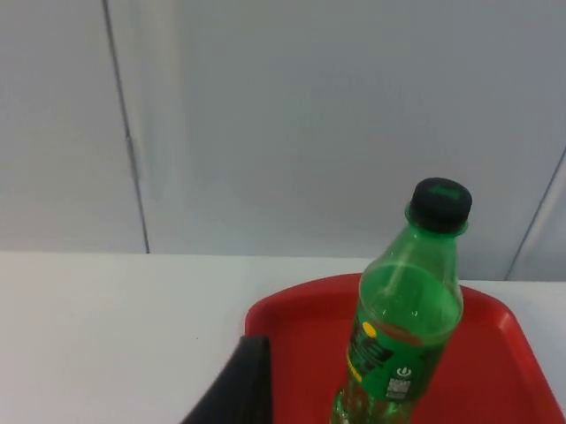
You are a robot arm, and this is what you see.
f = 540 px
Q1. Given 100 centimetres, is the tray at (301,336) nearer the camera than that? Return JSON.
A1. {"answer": true}

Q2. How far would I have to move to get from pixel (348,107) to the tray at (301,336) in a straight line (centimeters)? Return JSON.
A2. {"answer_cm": 20.7}

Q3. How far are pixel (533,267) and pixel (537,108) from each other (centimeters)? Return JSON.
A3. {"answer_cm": 21.4}

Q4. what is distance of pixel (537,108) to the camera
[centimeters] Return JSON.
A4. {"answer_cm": 46.4}

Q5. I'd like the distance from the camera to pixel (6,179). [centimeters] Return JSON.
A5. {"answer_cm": 48.3}

